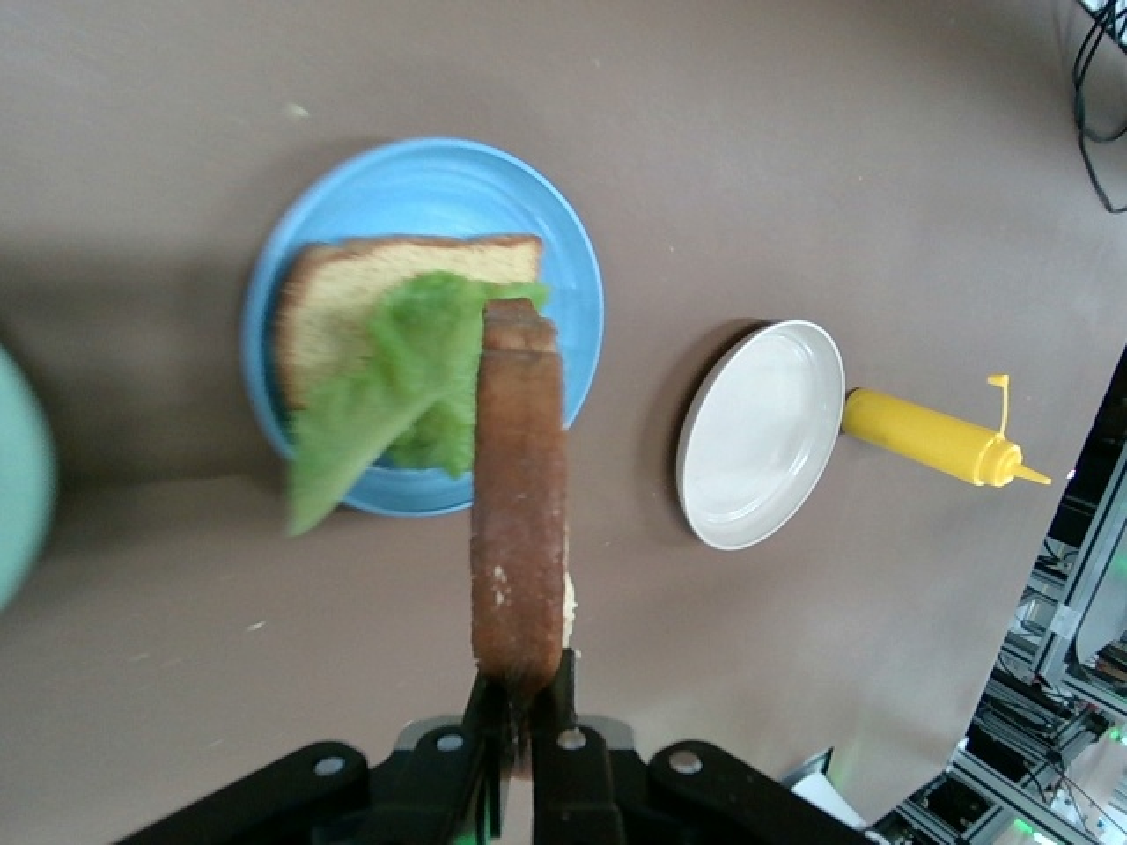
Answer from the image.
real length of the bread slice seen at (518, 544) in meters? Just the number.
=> 0.078
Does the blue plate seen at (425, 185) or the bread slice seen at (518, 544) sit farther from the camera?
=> blue plate
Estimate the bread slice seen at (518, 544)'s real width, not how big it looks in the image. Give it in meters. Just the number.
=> 0.016
